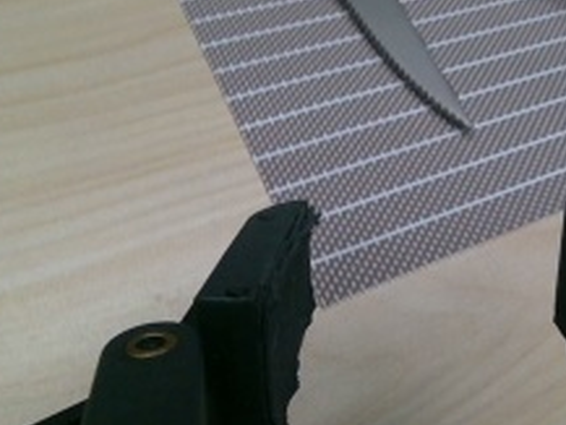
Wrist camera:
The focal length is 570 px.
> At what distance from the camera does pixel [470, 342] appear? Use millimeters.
140
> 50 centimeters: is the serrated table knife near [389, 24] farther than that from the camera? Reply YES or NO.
NO
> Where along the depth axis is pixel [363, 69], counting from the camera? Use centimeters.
19.0
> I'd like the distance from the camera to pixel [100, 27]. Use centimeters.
20.4
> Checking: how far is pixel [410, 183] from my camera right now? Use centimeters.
16.6
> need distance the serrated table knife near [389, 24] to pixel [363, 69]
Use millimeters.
24
